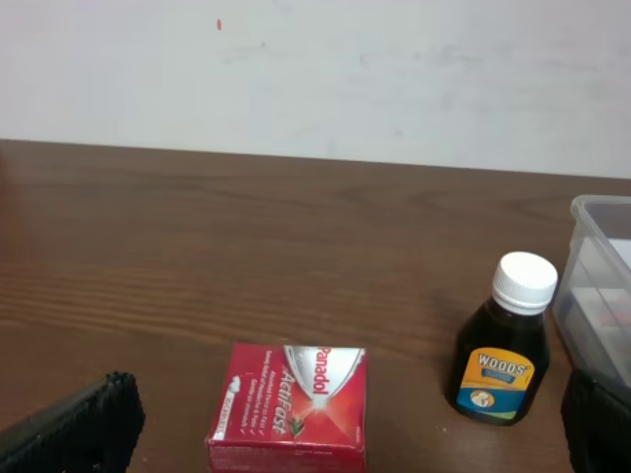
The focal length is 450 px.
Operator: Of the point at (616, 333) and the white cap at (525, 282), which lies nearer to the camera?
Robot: The white cap at (525, 282)
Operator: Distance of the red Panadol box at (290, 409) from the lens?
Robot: Roughly 250 millimeters
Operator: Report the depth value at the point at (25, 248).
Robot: Roughly 442 millimeters
